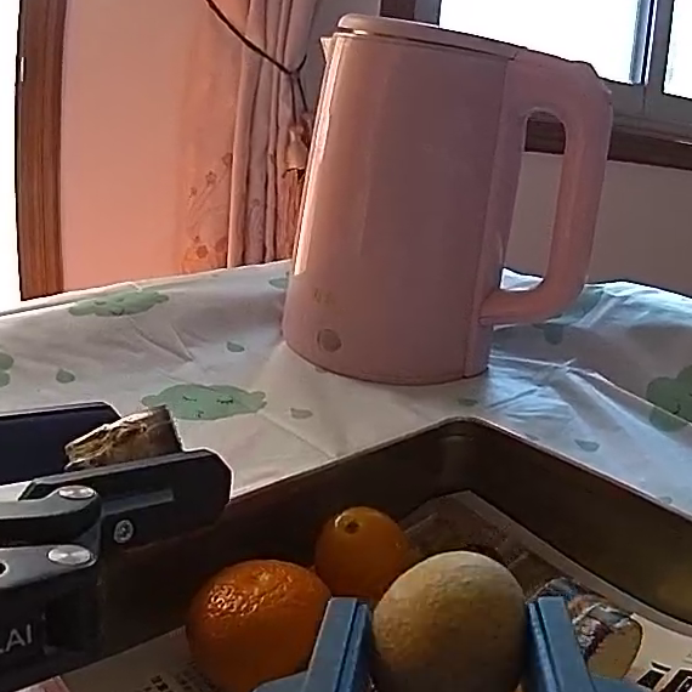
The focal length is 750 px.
The real width of the pink kettle is roughly 17.3cm.
Measured from the camera, the farther of the pink kettle and the fruit at (446,629) is the pink kettle.
Measured point to point, the fruit at (446,629) and the pink kettle at (400,295) are 34.6cm apart.
